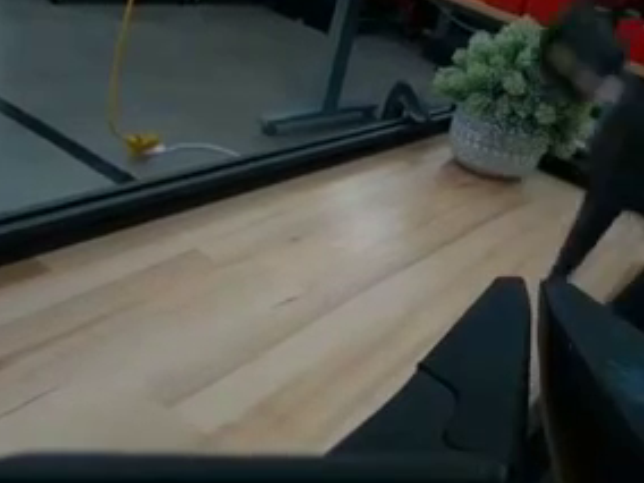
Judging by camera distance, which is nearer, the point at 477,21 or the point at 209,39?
the point at 477,21

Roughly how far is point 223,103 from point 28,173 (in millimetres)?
1081

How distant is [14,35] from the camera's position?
355.4cm

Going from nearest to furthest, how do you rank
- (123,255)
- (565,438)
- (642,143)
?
(565,438) < (642,143) < (123,255)

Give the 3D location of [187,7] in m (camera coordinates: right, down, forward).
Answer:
(-0.809, -1.444, 4.686)

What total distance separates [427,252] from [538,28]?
0.944ft

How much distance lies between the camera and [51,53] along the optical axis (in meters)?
3.45

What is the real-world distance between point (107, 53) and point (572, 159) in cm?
324.0

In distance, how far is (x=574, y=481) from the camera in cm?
8.3

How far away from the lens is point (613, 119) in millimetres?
292

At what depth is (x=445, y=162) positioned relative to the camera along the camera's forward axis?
0.70m

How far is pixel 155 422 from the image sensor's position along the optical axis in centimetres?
33.3

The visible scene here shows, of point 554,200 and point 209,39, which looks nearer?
point 554,200

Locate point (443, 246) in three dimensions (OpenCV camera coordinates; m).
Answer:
(0.091, 0.003, 0.540)

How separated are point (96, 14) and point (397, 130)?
3.82 meters

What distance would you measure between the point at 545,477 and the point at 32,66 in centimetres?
329.4

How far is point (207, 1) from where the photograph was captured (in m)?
4.90

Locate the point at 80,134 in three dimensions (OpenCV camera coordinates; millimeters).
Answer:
(-830, -383, 2790)

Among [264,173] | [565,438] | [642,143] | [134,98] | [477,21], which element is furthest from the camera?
[134,98]

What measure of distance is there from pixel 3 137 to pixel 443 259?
97.11 inches

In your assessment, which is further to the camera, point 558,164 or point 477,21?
point 477,21

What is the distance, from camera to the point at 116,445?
1.048ft

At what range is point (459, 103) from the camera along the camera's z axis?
677 mm
